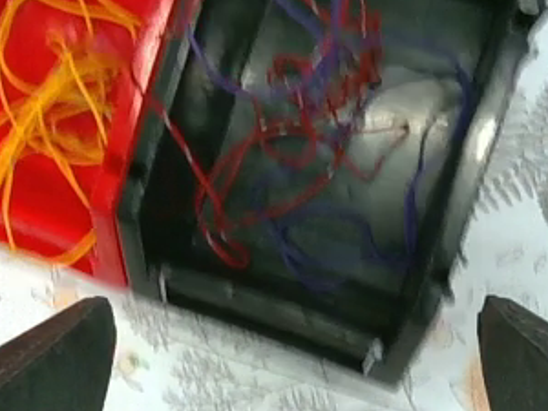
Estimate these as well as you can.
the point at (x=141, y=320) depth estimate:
34.2 centimeters
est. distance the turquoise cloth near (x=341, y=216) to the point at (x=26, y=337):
Not in frame
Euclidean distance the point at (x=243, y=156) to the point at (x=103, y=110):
6.5 centimeters
